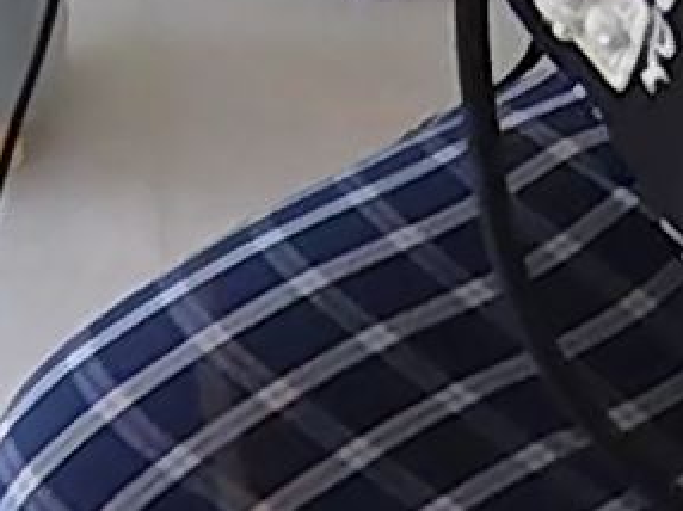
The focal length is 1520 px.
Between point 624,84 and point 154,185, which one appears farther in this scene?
point 154,185

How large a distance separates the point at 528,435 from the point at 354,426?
2.16 inches

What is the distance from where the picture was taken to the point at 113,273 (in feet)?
5.655

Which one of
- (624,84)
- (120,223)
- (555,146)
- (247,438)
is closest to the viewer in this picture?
(624,84)

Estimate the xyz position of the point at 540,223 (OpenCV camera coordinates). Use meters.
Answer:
(0.067, -0.011, 0.513)

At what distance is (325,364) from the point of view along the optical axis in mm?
475

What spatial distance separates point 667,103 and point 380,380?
0.171 m

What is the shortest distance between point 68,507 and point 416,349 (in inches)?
4.60

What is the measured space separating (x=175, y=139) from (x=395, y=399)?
129.6cm

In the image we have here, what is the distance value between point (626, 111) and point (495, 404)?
0.150 meters

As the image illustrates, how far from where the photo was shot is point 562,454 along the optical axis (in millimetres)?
477

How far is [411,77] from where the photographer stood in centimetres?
179.6

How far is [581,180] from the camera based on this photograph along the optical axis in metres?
0.529

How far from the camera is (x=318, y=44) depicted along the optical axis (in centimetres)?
178.4

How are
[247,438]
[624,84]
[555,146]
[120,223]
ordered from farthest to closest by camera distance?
[120,223] > [555,146] > [247,438] > [624,84]

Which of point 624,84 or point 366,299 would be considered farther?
point 366,299

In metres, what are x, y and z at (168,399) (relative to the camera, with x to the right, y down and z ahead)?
(-0.053, 0.044, 0.471)

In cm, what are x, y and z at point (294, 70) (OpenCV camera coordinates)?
(-5.5, -21.8, 178.0)

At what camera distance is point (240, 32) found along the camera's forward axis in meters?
1.755

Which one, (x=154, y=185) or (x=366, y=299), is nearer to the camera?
(x=366, y=299)

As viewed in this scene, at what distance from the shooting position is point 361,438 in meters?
0.468

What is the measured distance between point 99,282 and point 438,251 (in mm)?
1246

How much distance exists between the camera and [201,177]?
1758 millimetres
